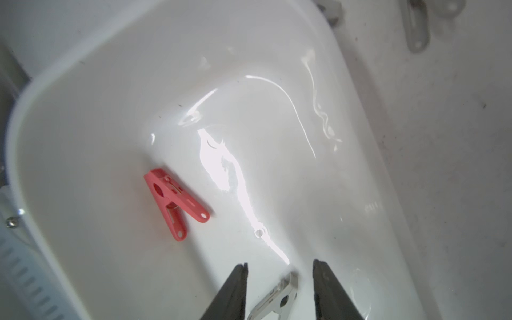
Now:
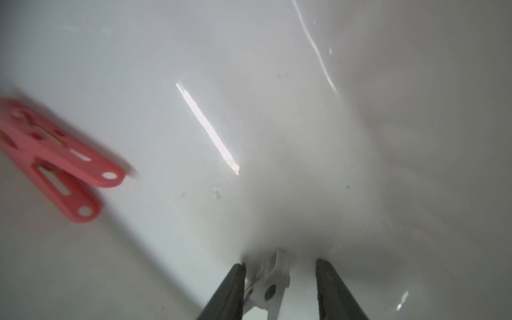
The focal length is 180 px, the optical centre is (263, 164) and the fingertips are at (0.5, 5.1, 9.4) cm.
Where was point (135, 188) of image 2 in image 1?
[213, 224]
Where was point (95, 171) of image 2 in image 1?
[198, 212]
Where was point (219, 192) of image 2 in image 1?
[261, 231]
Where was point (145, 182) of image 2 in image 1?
[220, 221]
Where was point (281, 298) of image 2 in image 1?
[291, 306]
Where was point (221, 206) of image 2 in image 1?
[260, 241]
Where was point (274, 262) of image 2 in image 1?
[288, 281]
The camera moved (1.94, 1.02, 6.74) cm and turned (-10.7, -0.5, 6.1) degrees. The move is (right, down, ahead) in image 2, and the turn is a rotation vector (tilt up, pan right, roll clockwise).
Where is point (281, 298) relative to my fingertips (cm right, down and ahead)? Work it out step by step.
Match in image 1: (291, 306)
Lens distortion: small
Corrected for the turn = (291, 306) rotated by (10.7, 0.5, -6.1) degrees = (301, 255)
Parallax in y = 255 - 298 = -43 px
Pixels from centre = 255 - 164 = 91 px
Depth = (focal length * move down - pixels from centre * move ahead) / parallax = (180 * 1.02 - 91 * 6.74) / (-43) = (183.6 - 613.34) / (-43) = -429.74 / (-43) = 10.0 cm
Right of the camera ~ 1.0 cm
Down from the camera ~ 7.0 cm
From the fingertips = (right, down, depth) - fingertips = (1.0, 7.0, 10.0) - (0.5, 5.1, 9.4) = (0.5, 1.9, 0.6) cm
If I closed now, would that point be between the fingertips? no
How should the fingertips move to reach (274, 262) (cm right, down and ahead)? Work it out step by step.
Match in image 1: (288, 281)
Lens distortion: small, but non-square pixels can throw off triangulation
Depth ~ 9.5 cm
Right of the camera ~ 0.5 cm
Down from the camera ~ 4.9 cm
From the fingertips = (right, down, depth) - fingertips = (0.5, 4.9, 9.5) - (0.5, 5.1, 9.4) = (0.0, -0.2, 0.1) cm
If I closed now, would that point be between the fingertips? yes
